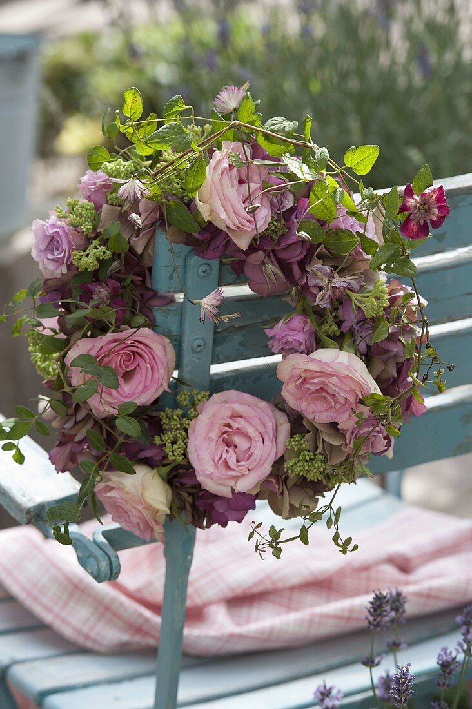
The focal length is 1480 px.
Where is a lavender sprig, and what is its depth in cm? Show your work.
Position in the image: (380, 611)
Opposite edges: (378, 630), (381, 591)
Apparent size = √((381 − 378)² + (630 − 591)²) = 39 px
True size ≈ 3.3 cm
Distance = focal length × true size / apparent size = 1480 × 3.3 / 39 = 125.2 cm
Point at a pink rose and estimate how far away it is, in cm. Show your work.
Position in the image: (235, 196)
Opposite edges: (224, 142), (246, 248)
Apparent size = √((246 − 224)² + (248 − 142)²) = 108 px
True size ≈ 7.9 cm
Distance = focal length × true size / apparent size = 1480 × 7.9 / 108 = 108.3 cm
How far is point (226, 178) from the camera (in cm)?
107.0
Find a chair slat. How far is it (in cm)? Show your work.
Position in the image: (456, 218)
Opposite edges: (442, 252), (464, 174)
Apparent size = √((464 − 442)² + (252 − 174)²) = 81 px
True size ≈ 6.7 cm
Distance = focal length × true size / apparent size = 1480 × 6.7 / 81 = 122.4 cm
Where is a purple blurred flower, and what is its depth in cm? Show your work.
Position in the image: (55, 245)
Opposite edges: (54, 277), (55, 214)
Apparent size = √((55 − 54)² + (277 − 214)²) = 63 px
True size ≈ 4.7 cm
Distance = focal length × true size / apparent size = 1480 × 4.7 / 63 = 110.4 cm
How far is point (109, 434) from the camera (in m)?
1.149
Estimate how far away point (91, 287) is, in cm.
110.9
